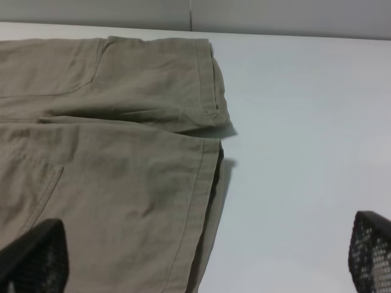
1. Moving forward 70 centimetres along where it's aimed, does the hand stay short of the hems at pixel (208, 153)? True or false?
False
